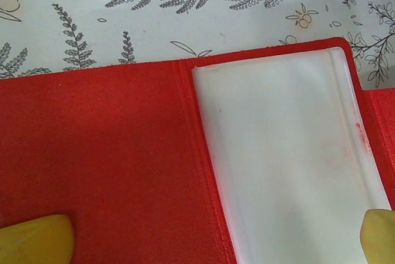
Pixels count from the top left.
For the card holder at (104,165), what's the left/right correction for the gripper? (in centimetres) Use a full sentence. Seen from the wrist camera, the card holder at (104,165) is offset from the fingertips by 4.1 centimetres left.
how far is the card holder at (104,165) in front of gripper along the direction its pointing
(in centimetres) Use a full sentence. Moving straight along its axis, the tool tip reaches the level of the card holder at (104,165) after 1.9 centimetres.
